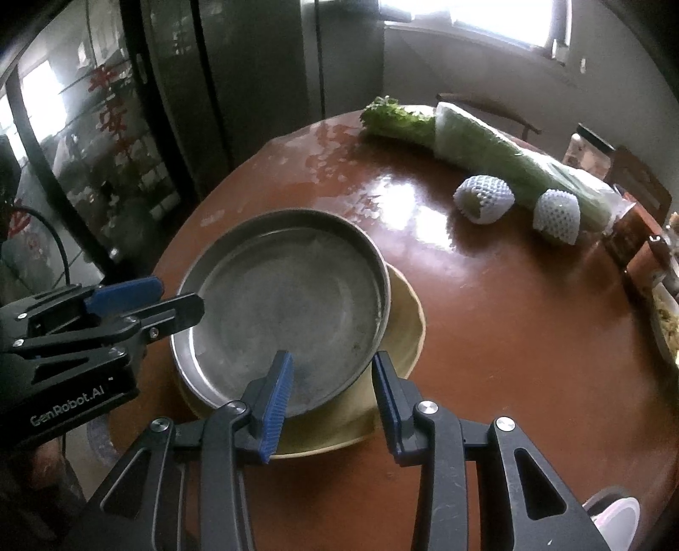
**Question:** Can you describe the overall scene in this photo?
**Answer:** A shiny reddish-brown round table stands in a room with a bright window, holding a round metal pan, leafy green vegetables and two items in white foam netting. Black gripper jaws with some blue parts reach in from the left and the bottom. Some jars or containers sit along the right side of the table.

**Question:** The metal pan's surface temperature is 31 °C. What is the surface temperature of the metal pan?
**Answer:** The metal pan's surface temperature is 31 °C.

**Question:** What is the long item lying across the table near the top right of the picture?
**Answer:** It is a leafy green vegetable wrapped in clear plastic.

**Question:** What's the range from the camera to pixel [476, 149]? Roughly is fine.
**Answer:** Depth: 263 mm.

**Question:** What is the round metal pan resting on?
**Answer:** A yellowish dish or bowl

